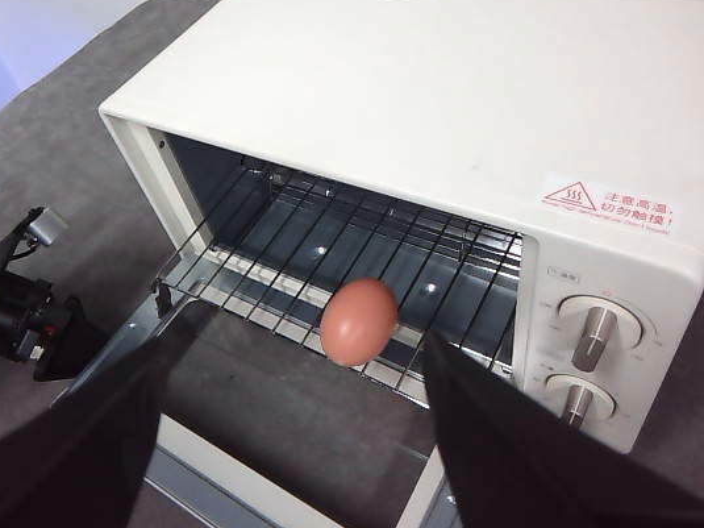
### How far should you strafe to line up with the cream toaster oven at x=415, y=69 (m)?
0.073 meters right

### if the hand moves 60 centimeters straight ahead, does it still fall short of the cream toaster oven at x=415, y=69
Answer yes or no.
no

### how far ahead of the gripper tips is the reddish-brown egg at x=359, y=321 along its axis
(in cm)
22.0 centimeters

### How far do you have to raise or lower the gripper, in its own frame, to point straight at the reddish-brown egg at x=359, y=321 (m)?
0.129 meters down

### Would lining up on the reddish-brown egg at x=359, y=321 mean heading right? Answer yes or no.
yes

